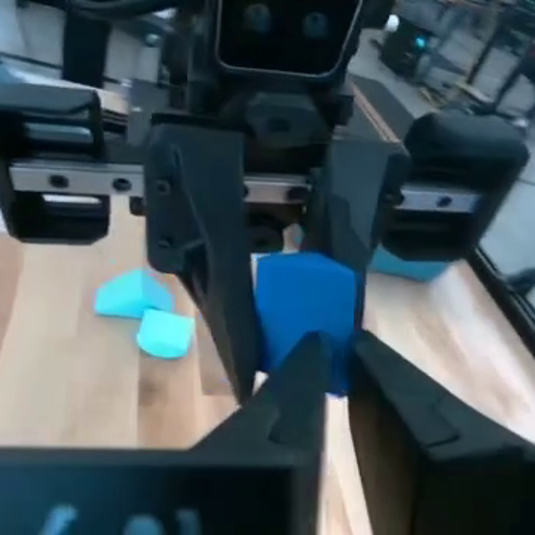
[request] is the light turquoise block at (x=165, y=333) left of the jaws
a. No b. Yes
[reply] b
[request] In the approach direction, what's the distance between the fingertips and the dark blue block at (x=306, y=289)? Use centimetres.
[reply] 0.8 centimetres
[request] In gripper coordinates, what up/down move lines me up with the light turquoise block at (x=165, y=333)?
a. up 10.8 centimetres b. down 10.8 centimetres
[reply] b
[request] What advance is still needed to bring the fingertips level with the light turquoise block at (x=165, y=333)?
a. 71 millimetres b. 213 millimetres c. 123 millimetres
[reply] b
